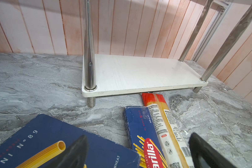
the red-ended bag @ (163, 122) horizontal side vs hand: right
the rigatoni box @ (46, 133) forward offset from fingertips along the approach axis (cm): 5.6
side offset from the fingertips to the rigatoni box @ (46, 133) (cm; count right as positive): -15.1
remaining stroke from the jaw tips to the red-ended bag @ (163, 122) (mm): 142
